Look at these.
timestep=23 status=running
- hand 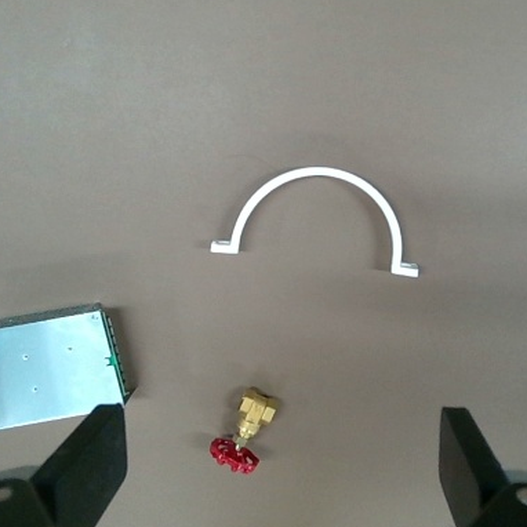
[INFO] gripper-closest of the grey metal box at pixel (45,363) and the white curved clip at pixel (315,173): The white curved clip
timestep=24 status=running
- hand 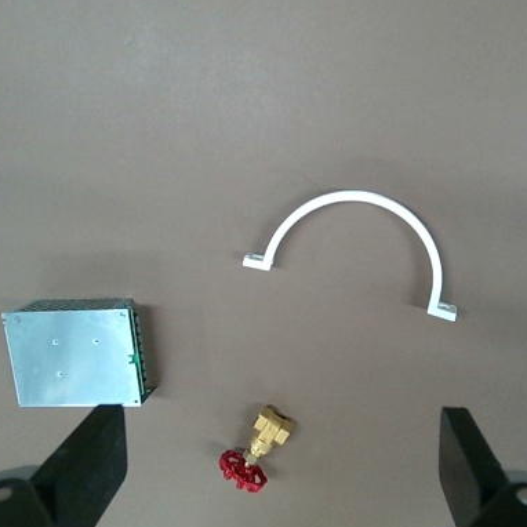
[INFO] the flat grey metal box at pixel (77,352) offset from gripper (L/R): 218 millimetres left
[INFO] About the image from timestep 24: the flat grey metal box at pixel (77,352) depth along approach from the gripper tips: 338 millimetres
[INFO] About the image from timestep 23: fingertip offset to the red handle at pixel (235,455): 70 millimetres left; 189 millimetres down; 347 millimetres forward
